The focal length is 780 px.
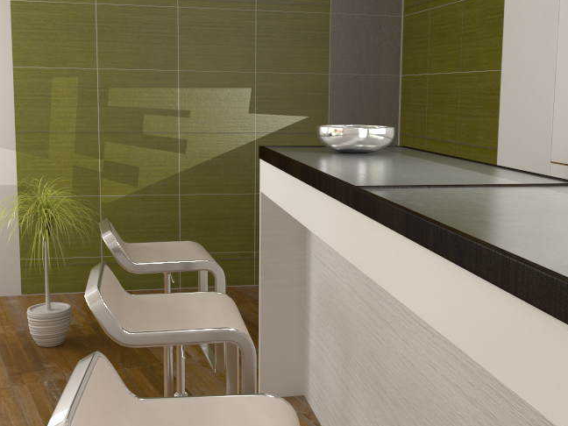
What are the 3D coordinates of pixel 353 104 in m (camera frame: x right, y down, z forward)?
(0.50, -0.77, 5.49)

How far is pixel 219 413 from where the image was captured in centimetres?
153

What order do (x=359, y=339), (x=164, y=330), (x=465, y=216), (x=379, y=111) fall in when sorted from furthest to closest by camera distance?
(x=379, y=111) → (x=359, y=339) → (x=164, y=330) → (x=465, y=216)

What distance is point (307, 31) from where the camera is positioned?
5.35 m

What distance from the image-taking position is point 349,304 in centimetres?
276

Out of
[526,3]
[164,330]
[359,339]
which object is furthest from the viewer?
[526,3]

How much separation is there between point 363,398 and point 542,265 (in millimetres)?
1632

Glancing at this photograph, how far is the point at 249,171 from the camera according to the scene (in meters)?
5.42

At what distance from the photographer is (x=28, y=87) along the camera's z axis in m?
5.07

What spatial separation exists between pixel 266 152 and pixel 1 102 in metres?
2.61

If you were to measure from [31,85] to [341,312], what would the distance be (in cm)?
311

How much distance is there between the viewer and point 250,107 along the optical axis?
5.36 meters

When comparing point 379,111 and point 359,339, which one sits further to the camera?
point 379,111

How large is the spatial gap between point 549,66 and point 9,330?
3247mm

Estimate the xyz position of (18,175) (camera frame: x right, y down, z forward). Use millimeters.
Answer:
(-1722, -243, 5144)

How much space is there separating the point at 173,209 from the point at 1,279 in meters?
1.20

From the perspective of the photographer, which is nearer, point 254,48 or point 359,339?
point 359,339

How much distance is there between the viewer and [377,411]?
2459 millimetres

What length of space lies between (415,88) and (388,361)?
10.7 ft

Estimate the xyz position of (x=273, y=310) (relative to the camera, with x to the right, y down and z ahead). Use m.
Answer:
(-0.04, 0.43, 3.46)

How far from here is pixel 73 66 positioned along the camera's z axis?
5.10 meters

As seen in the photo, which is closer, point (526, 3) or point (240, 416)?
point (240, 416)

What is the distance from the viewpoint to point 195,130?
17.4 ft
